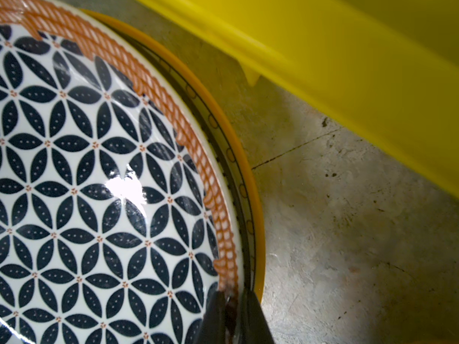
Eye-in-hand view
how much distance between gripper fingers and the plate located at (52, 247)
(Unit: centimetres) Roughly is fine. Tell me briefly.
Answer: Measured at the fingertips, my distance to the plate located at (52, 247) is 10 cm.
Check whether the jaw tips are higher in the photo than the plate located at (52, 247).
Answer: No.
